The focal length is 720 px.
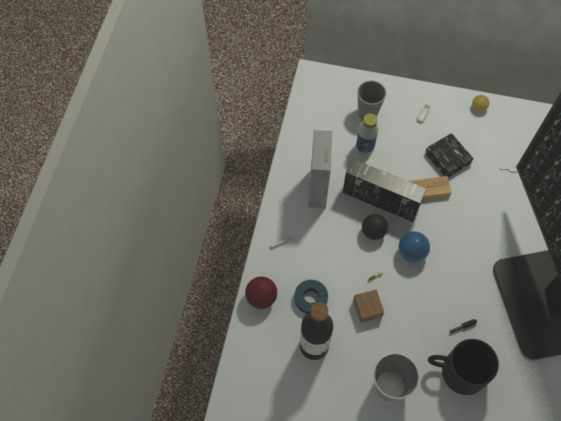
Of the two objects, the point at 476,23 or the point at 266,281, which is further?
the point at 476,23

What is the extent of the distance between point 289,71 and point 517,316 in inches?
53.93

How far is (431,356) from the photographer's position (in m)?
1.40

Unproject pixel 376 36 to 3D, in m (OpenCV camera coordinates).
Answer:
(0.247, -0.446, 1.848)

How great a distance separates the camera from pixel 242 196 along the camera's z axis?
2.35 m

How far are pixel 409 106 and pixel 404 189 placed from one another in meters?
0.29

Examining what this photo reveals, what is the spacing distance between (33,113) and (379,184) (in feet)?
4.80

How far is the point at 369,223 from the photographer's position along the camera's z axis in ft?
5.01

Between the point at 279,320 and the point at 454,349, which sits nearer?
the point at 454,349

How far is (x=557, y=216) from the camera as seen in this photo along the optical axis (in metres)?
1.37

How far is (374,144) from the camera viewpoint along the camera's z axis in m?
1.63

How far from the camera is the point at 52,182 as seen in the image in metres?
1.06

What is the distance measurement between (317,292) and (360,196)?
0.24 m

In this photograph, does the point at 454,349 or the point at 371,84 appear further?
the point at 371,84

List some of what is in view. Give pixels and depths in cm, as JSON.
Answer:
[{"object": "box", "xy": [449, 155], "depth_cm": 162.9}, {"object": "mug", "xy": [468, 366], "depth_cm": 144.4}]

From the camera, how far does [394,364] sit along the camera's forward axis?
140.8 cm

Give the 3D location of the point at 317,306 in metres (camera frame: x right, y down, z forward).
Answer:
(0.064, 0.167, 1.262)

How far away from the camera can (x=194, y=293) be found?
7.225ft
